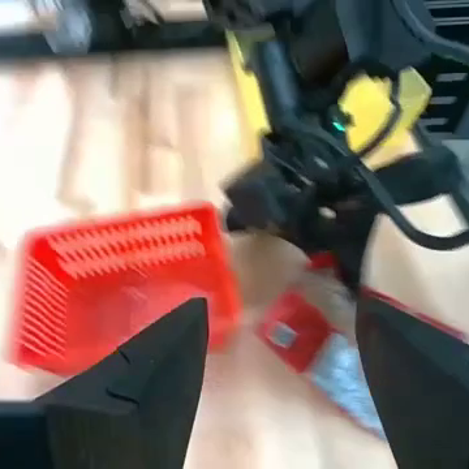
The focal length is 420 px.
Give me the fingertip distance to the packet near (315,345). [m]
~0.215 m
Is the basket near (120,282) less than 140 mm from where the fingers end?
no
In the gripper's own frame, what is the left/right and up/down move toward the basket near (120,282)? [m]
0.121 m left / 0.105 m down
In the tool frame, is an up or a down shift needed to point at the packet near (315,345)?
down
